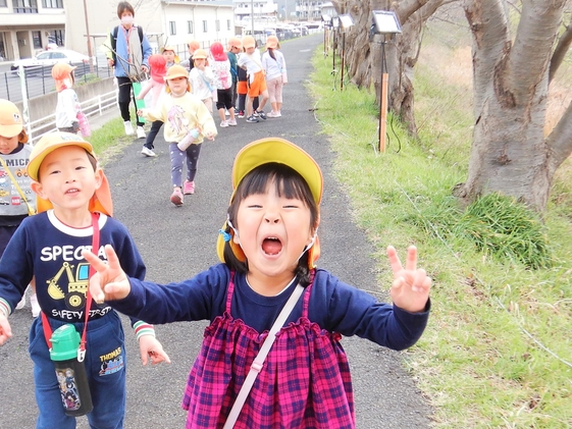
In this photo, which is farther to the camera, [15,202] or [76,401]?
[15,202]

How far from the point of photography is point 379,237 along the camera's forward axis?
651 centimetres

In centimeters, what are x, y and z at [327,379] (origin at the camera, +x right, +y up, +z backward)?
(13, -54, -204)

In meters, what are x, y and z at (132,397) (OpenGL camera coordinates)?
(-0.96, -1.14, -3.77)

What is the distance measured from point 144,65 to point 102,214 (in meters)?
9.17

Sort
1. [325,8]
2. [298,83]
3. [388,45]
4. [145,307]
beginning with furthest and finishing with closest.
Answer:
[325,8] → [298,83] → [388,45] → [145,307]

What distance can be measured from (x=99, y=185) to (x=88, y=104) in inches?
582

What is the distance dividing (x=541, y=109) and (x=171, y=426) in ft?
16.9

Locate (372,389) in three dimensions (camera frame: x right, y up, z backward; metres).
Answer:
(0.52, -1.08, -3.88)

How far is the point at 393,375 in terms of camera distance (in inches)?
160

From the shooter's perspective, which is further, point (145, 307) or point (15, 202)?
point (15, 202)

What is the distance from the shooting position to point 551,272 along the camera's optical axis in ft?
19.2

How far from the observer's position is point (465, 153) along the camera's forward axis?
39.7ft

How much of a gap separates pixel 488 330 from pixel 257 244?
3036 mm

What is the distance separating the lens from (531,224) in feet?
21.3

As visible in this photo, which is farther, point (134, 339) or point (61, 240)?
point (134, 339)

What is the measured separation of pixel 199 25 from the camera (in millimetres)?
54207

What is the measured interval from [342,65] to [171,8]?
29953mm

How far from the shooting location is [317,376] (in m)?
2.04

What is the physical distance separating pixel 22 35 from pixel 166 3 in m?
9.85

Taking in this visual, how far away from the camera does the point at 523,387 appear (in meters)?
3.82

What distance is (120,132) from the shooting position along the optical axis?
13.3 m

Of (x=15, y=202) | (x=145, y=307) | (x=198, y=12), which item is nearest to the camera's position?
(x=145, y=307)
